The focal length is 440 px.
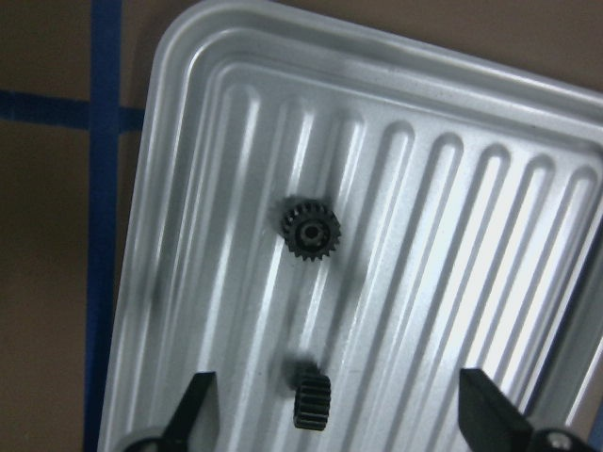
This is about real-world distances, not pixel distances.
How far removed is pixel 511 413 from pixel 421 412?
0.090 m

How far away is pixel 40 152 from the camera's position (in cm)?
15.6

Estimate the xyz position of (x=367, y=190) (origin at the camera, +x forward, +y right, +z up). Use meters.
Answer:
(0.170, 0.025, 0.014)

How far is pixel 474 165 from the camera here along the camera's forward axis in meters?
0.172

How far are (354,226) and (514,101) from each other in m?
0.077

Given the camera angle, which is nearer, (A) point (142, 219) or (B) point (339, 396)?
(A) point (142, 219)

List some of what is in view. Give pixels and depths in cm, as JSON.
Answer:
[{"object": "tray", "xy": [217, 114], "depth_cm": 15.7}]

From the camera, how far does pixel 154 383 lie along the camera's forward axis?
182 mm

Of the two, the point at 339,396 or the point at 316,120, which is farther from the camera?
the point at 339,396

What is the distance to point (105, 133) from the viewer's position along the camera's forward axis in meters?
0.157

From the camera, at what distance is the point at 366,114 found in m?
0.162

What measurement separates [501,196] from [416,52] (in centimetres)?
6.7

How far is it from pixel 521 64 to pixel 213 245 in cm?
13.6

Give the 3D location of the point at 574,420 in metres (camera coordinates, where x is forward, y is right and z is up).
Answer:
(0.209, 0.130, -0.093)

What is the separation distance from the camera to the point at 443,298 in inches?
7.30

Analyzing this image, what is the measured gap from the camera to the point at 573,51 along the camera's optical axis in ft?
0.544

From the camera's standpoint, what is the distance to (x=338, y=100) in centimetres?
16.0

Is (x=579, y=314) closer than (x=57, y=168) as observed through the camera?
No
